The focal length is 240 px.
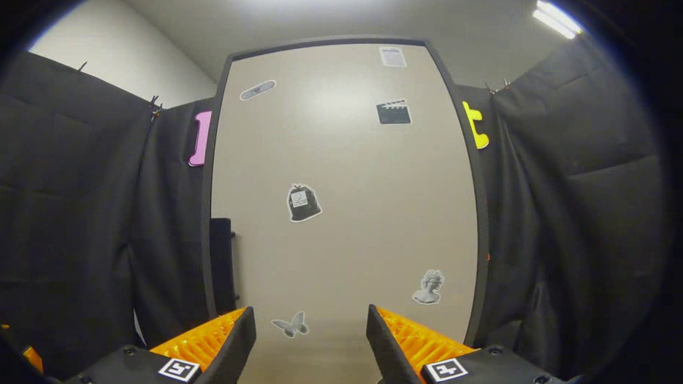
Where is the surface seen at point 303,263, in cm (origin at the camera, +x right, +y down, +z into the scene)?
(-4.5, 9.8, 26.9)

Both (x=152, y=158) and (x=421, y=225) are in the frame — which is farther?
(x=152, y=158)

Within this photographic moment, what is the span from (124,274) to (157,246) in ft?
0.89

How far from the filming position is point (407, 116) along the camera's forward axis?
0.984ft

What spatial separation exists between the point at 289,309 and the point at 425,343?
22.0cm

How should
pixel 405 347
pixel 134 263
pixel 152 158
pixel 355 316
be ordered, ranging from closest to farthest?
pixel 405 347 < pixel 355 316 < pixel 134 263 < pixel 152 158

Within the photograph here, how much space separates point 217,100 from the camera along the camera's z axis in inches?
13.44

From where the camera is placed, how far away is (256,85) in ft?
1.11

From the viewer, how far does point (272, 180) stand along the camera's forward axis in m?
0.30

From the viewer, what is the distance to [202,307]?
69.2 centimetres

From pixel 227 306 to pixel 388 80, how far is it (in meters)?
0.42

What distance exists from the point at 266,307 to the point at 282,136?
0.27 metres

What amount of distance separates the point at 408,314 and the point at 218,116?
43.7 centimetres

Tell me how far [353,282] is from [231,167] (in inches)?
9.52

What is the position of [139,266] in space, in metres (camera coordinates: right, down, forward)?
(-0.884, 0.355, 0.692)

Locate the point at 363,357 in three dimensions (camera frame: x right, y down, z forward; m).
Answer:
(0.038, 0.244, 0.234)

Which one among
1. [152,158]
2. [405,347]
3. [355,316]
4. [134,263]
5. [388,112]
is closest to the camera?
[405,347]

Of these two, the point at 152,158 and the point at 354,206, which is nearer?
the point at 354,206

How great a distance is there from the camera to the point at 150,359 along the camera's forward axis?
0.136ft

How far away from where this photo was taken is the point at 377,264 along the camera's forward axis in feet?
0.86

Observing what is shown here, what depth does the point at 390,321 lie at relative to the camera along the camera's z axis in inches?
4.60

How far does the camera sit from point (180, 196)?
2.748 ft

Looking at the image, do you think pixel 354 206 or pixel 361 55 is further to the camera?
pixel 361 55
